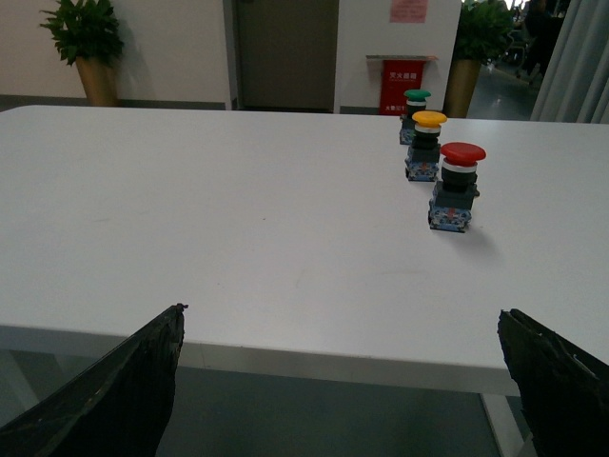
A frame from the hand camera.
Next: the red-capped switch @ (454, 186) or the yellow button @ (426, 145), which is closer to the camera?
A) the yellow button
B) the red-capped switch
B
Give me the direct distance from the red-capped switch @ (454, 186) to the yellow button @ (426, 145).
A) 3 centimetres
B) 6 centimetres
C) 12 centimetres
C
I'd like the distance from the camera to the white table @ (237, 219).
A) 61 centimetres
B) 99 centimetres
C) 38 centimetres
C
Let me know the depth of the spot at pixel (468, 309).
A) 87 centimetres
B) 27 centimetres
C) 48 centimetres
B
